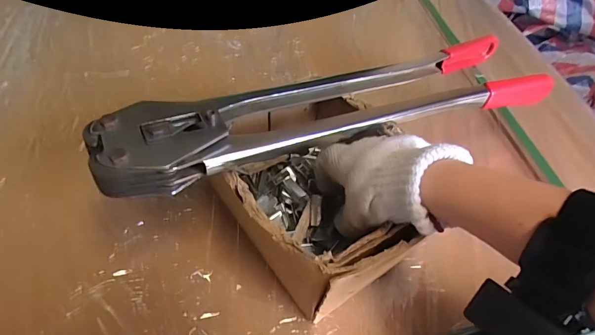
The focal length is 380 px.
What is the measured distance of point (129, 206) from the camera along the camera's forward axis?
0.382 m

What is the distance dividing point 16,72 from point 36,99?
7.0 cm

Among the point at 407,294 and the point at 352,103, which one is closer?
the point at 407,294

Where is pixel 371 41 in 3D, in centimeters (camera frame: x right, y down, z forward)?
(12.5, -21.4, 63.9)

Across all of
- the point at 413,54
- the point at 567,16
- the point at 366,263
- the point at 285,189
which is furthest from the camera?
the point at 567,16

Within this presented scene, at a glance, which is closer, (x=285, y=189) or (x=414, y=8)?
(x=285, y=189)

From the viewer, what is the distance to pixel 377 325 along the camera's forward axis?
1.078 feet

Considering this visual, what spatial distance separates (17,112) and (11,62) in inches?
4.36

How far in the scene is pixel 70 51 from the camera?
1.759 feet

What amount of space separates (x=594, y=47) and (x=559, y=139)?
5.562 feet

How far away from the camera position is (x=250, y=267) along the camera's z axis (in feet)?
1.161

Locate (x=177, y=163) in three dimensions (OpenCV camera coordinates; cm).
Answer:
(-9.0, -0.3, 28.2)

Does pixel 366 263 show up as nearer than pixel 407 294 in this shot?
Yes

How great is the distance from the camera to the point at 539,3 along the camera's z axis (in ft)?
4.926

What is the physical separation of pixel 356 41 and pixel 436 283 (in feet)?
1.411

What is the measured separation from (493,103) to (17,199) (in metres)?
0.507

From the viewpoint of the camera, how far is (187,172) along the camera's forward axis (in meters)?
0.296

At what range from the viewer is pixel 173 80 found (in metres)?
0.524

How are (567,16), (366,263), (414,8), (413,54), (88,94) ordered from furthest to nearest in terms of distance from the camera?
(567,16) > (414,8) > (413,54) > (88,94) > (366,263)

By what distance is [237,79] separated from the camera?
0.528m

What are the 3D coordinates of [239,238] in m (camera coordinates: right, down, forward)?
(-0.057, 0.070, 0.372)

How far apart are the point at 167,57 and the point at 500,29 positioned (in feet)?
1.800

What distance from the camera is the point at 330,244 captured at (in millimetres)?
352
